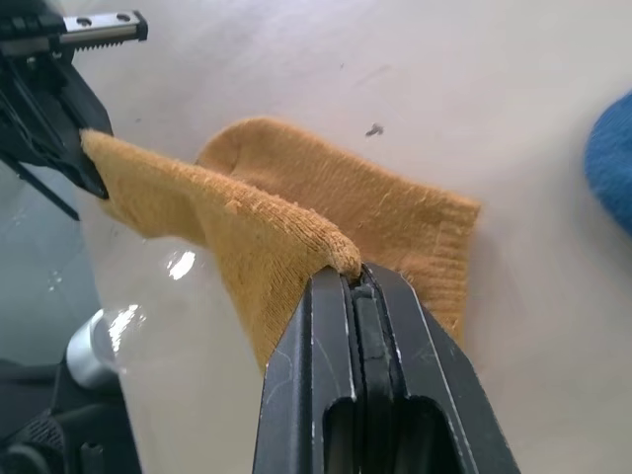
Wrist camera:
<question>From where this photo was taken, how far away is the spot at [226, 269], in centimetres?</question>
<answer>13.3</answer>
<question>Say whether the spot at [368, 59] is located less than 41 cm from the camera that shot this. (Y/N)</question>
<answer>Y.</answer>
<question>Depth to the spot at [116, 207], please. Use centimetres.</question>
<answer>17.5</answer>
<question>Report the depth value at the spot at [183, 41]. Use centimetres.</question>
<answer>27.7</answer>
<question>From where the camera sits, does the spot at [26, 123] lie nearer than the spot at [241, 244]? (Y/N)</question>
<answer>N.</answer>
